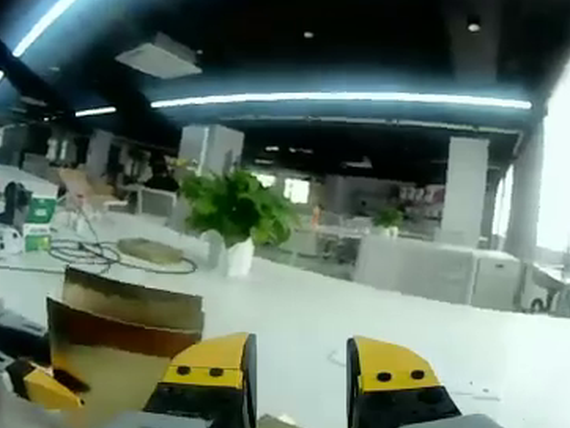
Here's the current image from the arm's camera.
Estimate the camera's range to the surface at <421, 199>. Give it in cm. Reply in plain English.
The camera is 502cm from the surface at <421, 199>.
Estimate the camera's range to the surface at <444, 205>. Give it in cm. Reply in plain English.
The camera is 492cm from the surface at <444, 205>.
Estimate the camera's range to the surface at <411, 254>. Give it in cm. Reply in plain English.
The camera is 118cm from the surface at <411, 254>.
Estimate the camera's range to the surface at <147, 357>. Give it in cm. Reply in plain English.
The camera is 21cm from the surface at <147, 357>.
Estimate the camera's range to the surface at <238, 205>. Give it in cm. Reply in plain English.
The camera is 91cm from the surface at <238, 205>.
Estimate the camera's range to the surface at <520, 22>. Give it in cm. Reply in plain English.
The camera is 207cm from the surface at <520, 22>.
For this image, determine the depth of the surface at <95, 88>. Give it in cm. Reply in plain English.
Around 462cm.
